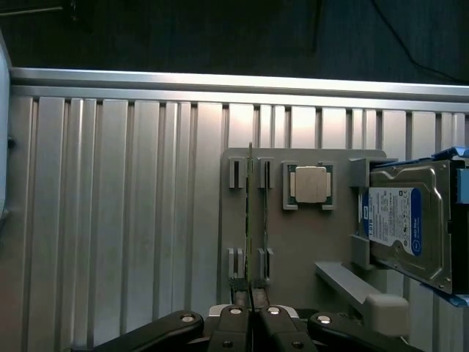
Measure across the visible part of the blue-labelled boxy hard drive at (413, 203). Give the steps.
Real size ≈ 10.4 cm
Opposite edges: (413, 160), (413, 277)
Apparent size = 277 - 160 = 117 px
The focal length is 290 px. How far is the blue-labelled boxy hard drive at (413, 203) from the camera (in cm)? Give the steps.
Depth = focal length * real size / apparent size = 290 * 10.4 / 117 = 25.8 cm
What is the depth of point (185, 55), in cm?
121.4
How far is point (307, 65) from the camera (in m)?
1.241
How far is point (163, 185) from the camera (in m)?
0.361
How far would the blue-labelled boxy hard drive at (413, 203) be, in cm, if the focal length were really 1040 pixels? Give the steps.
Depth = focal length * real size / apparent size = 1040 * 10.4 / 117 = 92.4 cm
